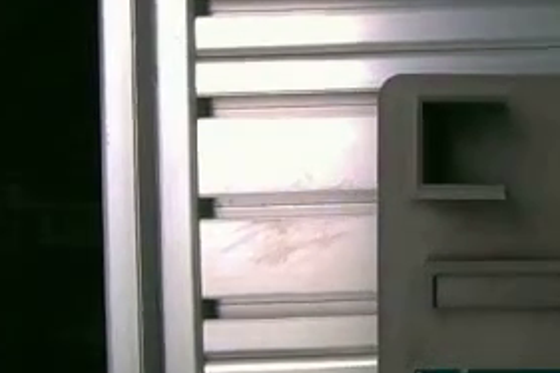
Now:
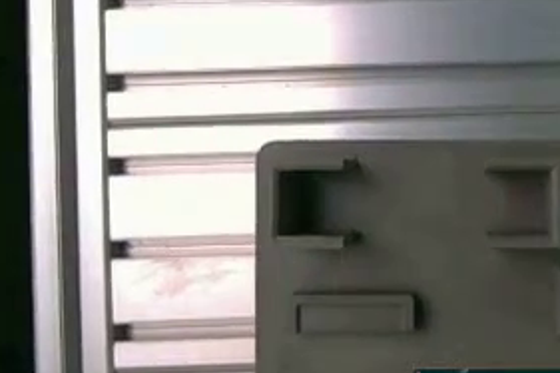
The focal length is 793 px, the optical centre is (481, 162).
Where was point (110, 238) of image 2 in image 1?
[198, 194]
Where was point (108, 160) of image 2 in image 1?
[196, 99]
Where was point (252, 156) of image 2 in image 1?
[372, 94]
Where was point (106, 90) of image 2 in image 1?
[194, 14]
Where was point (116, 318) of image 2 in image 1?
[205, 291]
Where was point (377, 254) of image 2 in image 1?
[527, 213]
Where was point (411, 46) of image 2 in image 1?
out of view
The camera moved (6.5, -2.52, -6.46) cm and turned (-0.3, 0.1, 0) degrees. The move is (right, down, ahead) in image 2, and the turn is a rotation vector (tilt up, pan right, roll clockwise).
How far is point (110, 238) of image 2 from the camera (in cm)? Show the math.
Same point in image 1: (198, 194)
Lens distortion: small
Without the rotation = (198, 194) rotated by (0.3, -0.1, 0) degrees = (196, 190)
Shift in x = 196 - 110 = 86 px
Pixels from centre = 196 - 481 = -285 px
Depth = (focal length * move right - pixels from centre * move ahead) / shift = (793 * 6.5 - (-285) * (-6.46)) / 86 = (5154.5 - 1841.1) / 86 = 3313.4 / 86 = 38.5 cm
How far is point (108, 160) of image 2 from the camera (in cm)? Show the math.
Same point in image 1: (196, 99)
Lens distortion: small
Without the rotation = (196, 99) rotated by (0.3, -0.1, 0) degrees = (194, 95)
Shift in x = 194 - 108 = 86 px
Pixels from centre = 194 - 481 = -287 px
Depth = (focal length * move right - pixels from centre * move ahead) / shift = (793 * 6.5 - (-287) * (-6.46)) / 86 = (5154.5 - 1854.02) / 86 = 3300.48 / 86 = 38.4 cm
